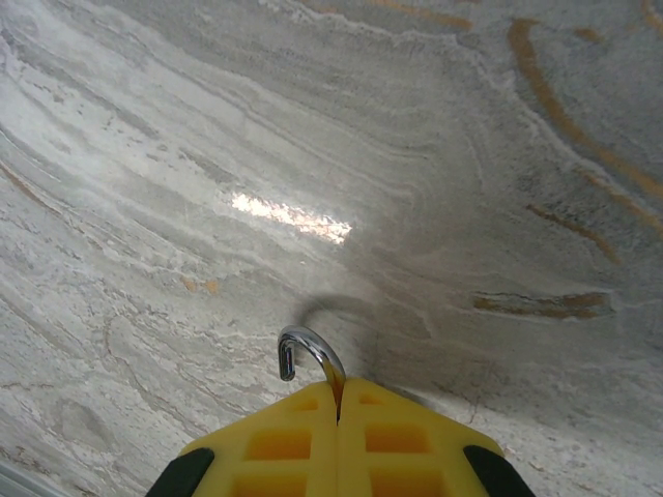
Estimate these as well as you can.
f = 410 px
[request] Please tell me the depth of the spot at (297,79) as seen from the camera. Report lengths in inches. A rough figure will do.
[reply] 3 in
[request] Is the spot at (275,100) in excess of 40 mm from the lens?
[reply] Yes
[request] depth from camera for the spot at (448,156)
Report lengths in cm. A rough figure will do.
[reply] 7 cm
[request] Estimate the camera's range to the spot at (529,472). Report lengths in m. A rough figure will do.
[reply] 0.10 m
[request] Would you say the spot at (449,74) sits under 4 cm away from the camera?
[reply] No
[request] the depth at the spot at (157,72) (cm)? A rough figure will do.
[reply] 8 cm
